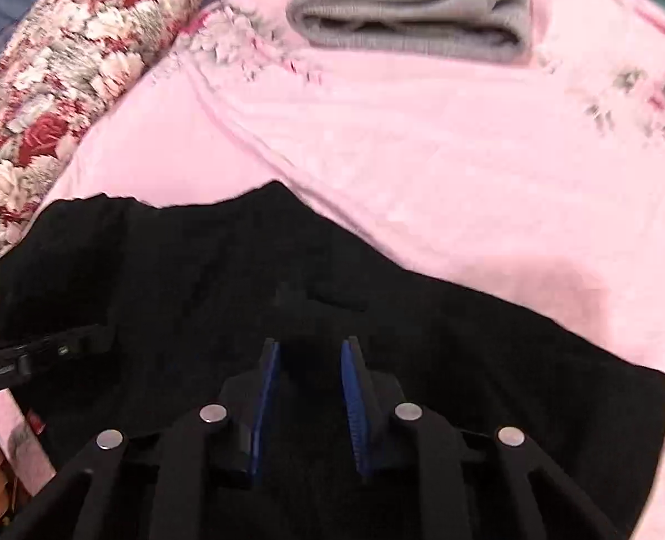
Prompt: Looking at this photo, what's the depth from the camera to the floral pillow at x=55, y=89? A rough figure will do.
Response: 0.29 m

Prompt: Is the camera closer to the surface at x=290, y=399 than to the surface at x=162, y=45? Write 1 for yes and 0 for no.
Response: 1

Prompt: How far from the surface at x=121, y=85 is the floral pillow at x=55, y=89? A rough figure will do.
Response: 0.10 m

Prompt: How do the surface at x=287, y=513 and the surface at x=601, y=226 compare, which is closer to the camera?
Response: The surface at x=287, y=513

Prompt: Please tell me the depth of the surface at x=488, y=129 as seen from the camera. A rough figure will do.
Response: 0.22 m

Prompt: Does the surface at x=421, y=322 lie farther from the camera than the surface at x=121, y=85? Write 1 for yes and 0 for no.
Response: 0

